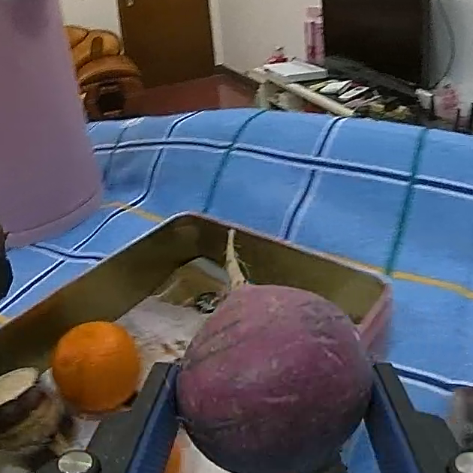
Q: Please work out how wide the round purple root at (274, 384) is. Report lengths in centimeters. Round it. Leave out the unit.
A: 4
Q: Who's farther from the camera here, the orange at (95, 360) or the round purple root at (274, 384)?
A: orange
